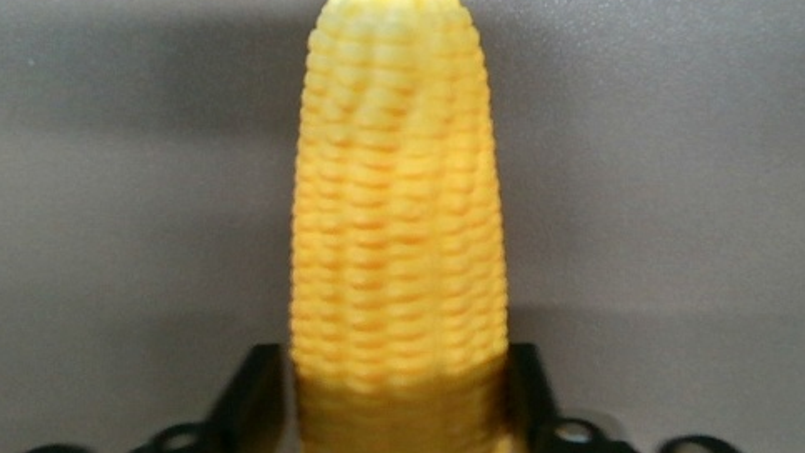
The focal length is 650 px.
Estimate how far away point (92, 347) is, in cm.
16.8
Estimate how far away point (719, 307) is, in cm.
16.4
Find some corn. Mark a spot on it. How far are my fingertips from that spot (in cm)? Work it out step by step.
Where the fingertips would meet: pixel (394, 372), depth ≈ 16.4 cm
Corn: pixel (397, 238), depth ≈ 12.7 cm
Forward = object depth - fingertip depth = 12.7 - 16.4 = -3.7 cm
Right of the fingertips ≈ 0.3 cm
Down from the fingertips ≈ -4.0 cm
Total distance = sqrt(forward^2 + right^2 + down^2) = sqrt((-3.7)^2 + 0.3^2 + (-4.0)^2) = 5.5 cm
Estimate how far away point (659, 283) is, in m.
0.16
